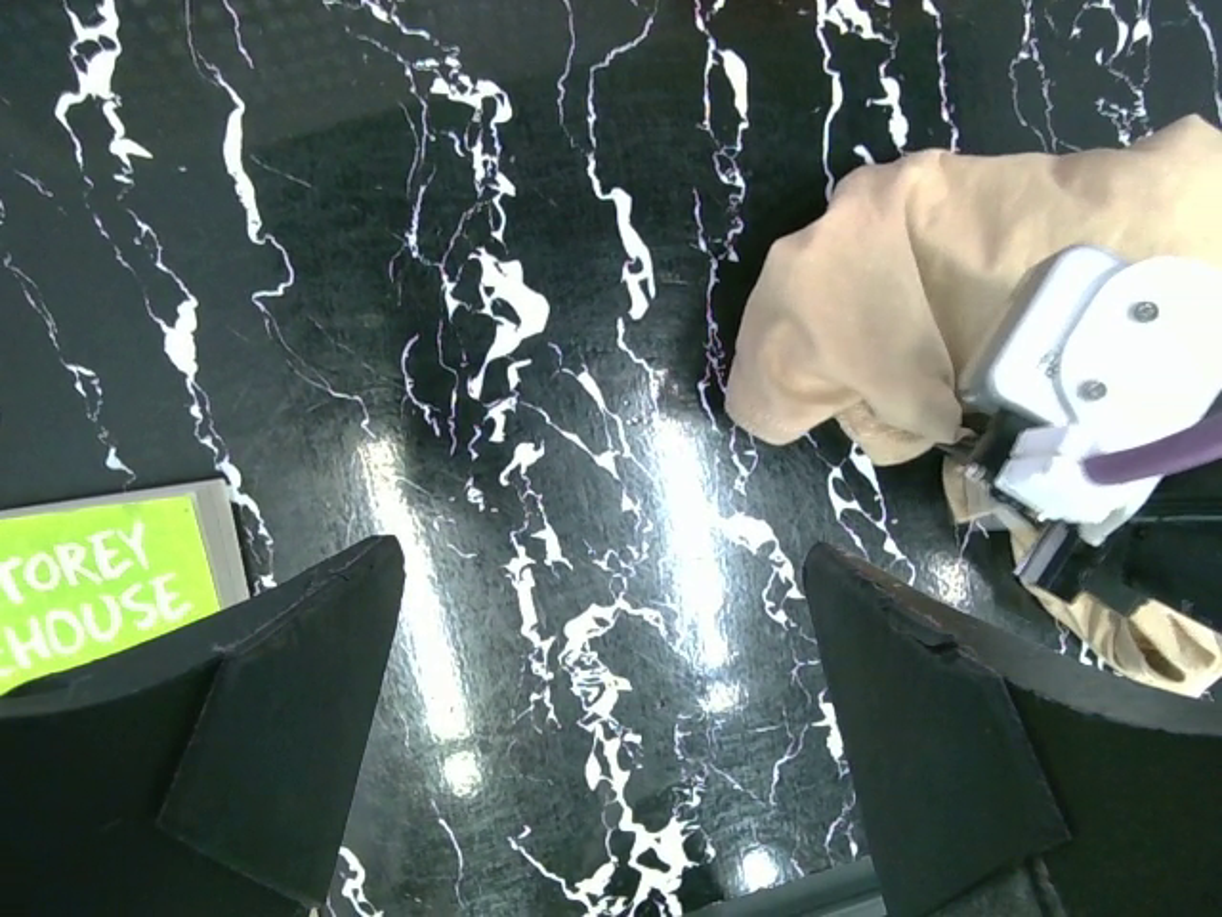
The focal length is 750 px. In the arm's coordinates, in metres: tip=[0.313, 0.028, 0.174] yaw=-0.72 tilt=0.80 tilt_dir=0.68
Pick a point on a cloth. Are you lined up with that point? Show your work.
Cloth: pixel (871, 304)
Spot straight below the gripper: (538, 479)
Gap right in the picture ≈ 0.119 m
Gap up in the picture ≈ 0.069 m
Picture right, in the arm's axes = (cos(yaw), sin(yaw)) = (cos(-0.72), sin(-0.72)) = (0.752, -0.659)
Picture up, in the arm's axes = (-sin(yaw), cos(yaw)) = (0.659, 0.752)
Move = gap right · picture right + gap up · picture up = 0.119 · (0.752, -0.659) + 0.069 · (0.659, 0.752) = (0.135, -0.027) m
New position = tip + move = (0.313, 0.028) + (0.135, -0.027) = (0.448, 0.001) m
Length of the move = √(0.135² + (-0.027)²) = 0.138 m
Lined up (within 0.02 m)? 0.138 ≥ 0.02, so no
